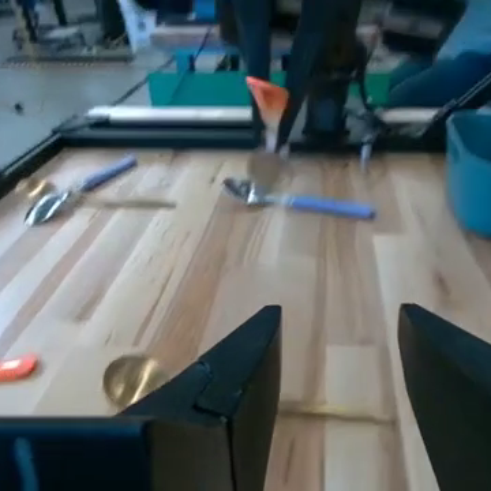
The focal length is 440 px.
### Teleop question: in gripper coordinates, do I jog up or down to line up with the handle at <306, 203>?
down

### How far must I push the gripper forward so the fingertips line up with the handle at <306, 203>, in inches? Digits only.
14.3

